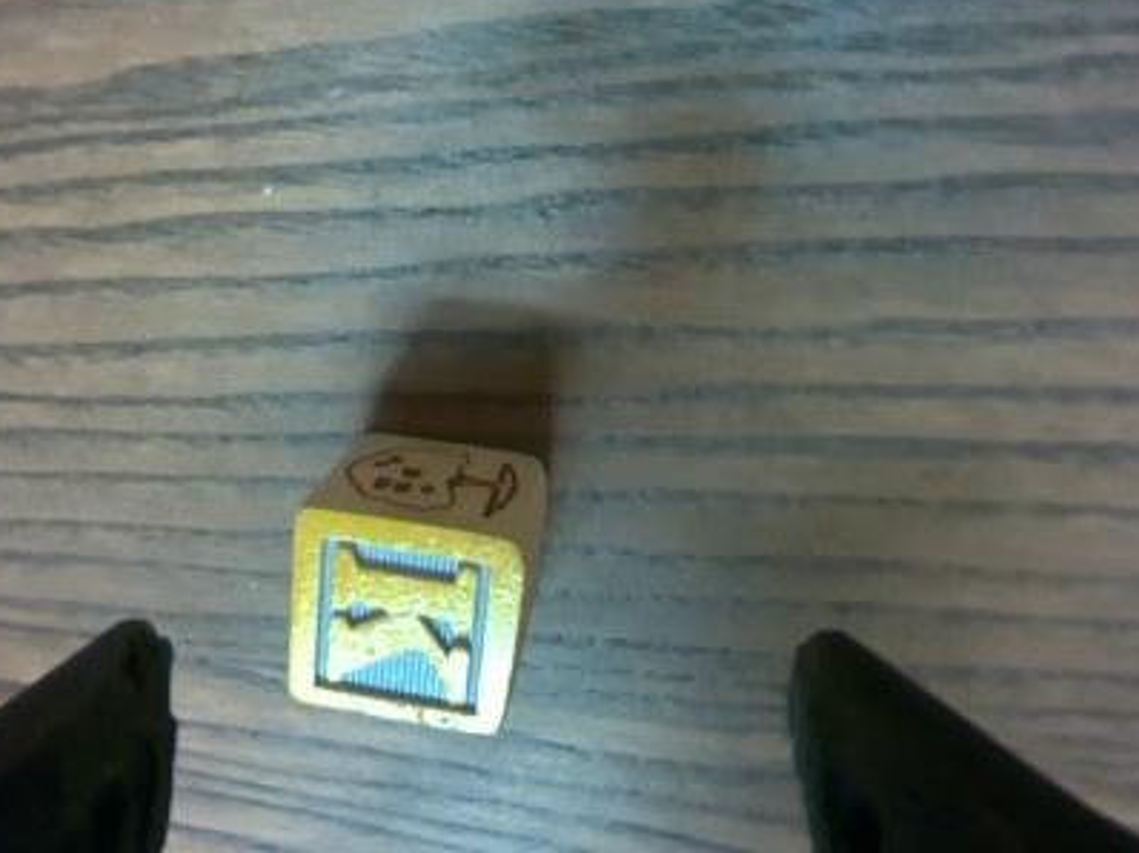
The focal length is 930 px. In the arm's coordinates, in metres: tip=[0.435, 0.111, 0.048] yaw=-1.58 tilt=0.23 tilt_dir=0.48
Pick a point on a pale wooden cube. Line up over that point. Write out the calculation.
Pale wooden cube: at (419, 522)
Spot straight below the gripper: (524, 567)
Gap right in the picture ~ -0.014 m
Gap up in the picture ~ 0.005 m
Picture right, in the arm's axes = (cos(yaw), sin(yaw)) = (cos(-1.58), sin(-1.58)) = (-0.009, -1.000)
Picture up, in the arm's axes = (-sin(yaw), cos(yaw)) = (1.000, -0.009)
Move = gap right * picture right + gap up * picture up = -0.014 * (-0.009, -1.000) + 0.005 * (1.000, -0.009) = (0.005, 0.014) m
Goal = tip + move = (0.435, 0.111) + (0.005, 0.014) = (0.440, 0.125) m
Length of the move = sqrt(0.005**2 + 0.014**2) = 0.015 m
Already lined up (within 0.02 m)? 0.015 < 0.02, so yes
